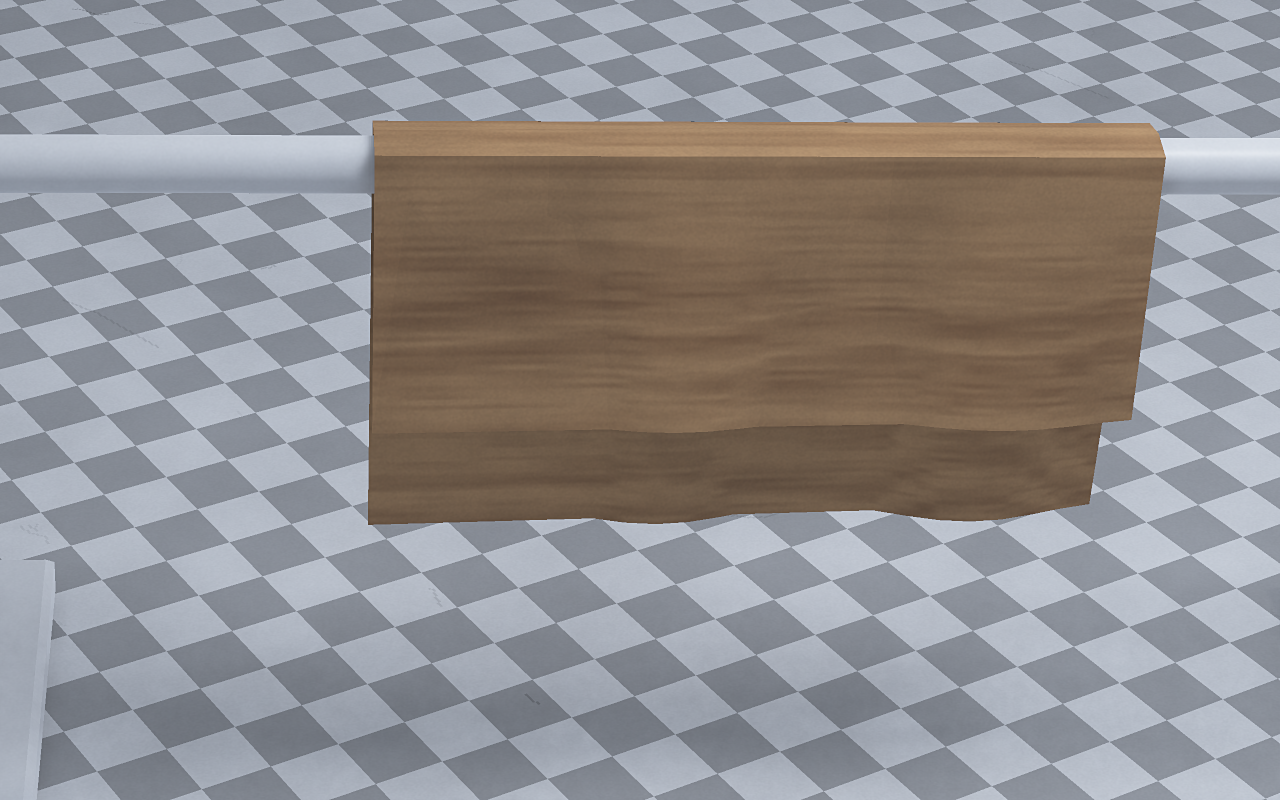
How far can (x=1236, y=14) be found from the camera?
1254 millimetres

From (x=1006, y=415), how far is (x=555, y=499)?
0.11m

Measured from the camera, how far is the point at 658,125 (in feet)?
2.54

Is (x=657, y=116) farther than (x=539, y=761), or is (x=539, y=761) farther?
(x=657, y=116)

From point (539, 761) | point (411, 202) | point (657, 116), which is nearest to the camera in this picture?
point (411, 202)

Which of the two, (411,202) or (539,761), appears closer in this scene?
(411,202)

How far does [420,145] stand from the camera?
2.494 feet

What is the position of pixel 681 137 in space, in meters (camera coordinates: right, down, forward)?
(0.009, -0.056, 0.768)

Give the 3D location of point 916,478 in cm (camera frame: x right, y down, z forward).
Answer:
(6.4, 1.8, 83.4)

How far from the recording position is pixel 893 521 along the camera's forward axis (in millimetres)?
959

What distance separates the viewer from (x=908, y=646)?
909 mm

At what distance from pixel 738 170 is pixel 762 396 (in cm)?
5.5

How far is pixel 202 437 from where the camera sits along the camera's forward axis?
97.9 centimetres

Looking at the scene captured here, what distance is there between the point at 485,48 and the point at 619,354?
43.4 cm

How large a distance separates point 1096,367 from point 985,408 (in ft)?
0.09

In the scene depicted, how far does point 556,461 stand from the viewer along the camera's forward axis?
0.82m

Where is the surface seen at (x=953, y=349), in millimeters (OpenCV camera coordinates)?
(69, -11, 790)

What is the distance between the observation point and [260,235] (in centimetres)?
108.0

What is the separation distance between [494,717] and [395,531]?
8.6cm

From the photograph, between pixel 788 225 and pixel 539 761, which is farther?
pixel 539 761

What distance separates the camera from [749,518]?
957 millimetres

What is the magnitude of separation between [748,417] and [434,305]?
75mm

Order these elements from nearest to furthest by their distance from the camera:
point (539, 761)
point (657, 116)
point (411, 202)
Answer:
point (411, 202) < point (539, 761) < point (657, 116)
